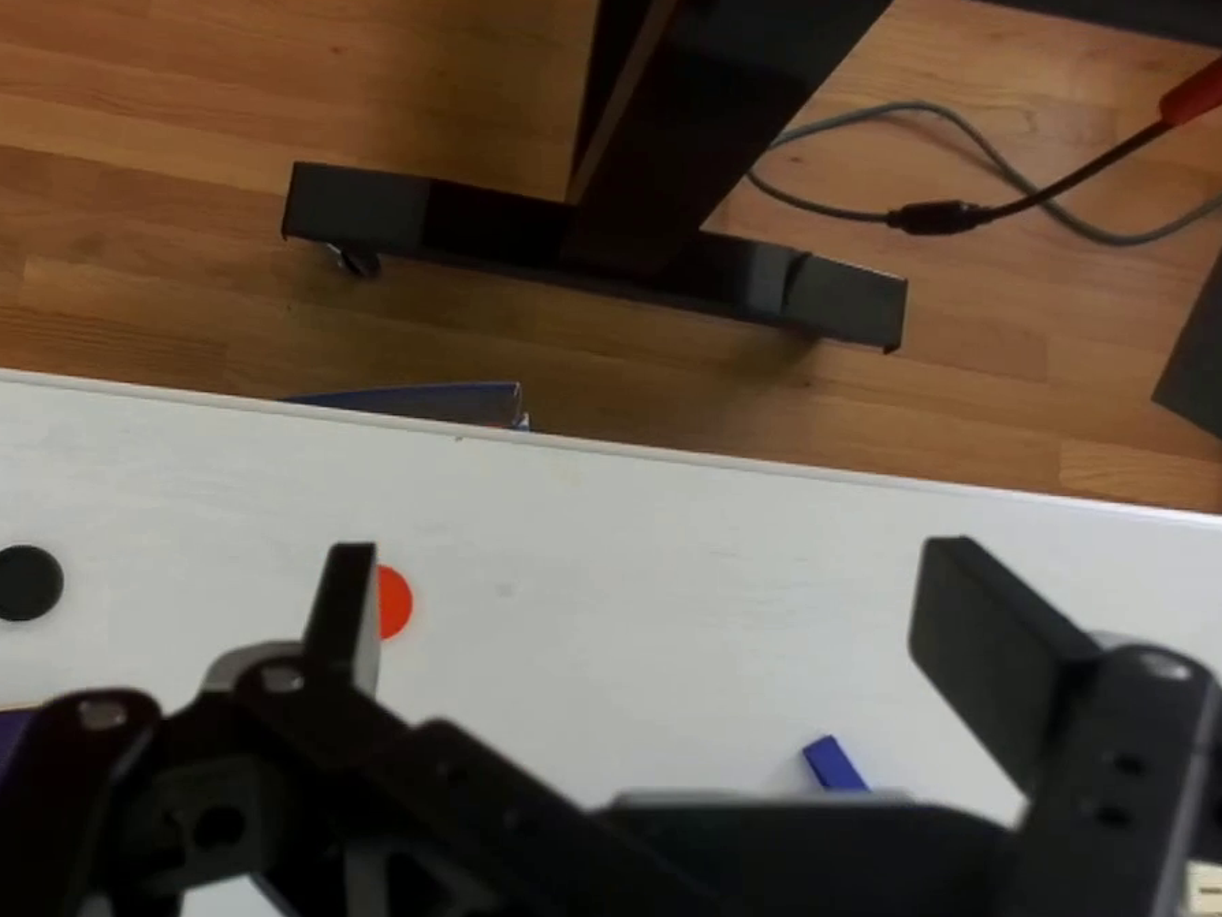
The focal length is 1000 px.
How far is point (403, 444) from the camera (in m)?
0.442
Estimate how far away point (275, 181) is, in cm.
112.5
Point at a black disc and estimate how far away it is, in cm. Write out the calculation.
Pixel: (23, 574)
Edge pixels: (21, 545), (21, 621)
Size in the image = 621 - 545 = 76 px
True size: about 3.1 cm
Depth = focal length * true size / size in the image = 1000 * 3.1 / 76 = 40.8 cm
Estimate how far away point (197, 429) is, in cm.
43.6
